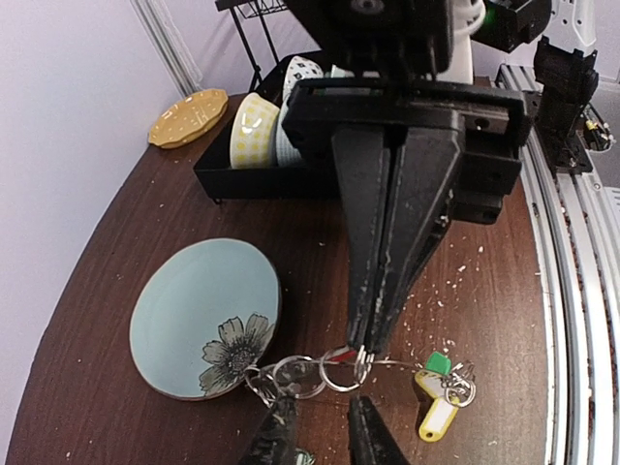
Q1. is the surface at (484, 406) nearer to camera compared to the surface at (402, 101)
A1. no

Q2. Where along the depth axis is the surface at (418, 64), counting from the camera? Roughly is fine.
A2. Maybe 3in.

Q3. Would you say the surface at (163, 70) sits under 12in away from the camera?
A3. no

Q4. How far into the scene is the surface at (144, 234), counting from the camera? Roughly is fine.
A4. That's 18in.

